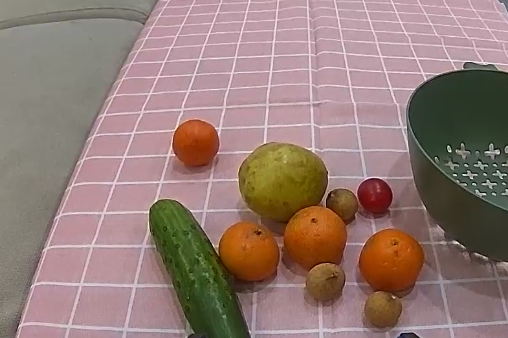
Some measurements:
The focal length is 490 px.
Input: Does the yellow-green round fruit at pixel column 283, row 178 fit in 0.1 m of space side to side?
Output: Yes
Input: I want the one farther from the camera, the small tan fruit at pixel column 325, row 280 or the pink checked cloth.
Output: The pink checked cloth
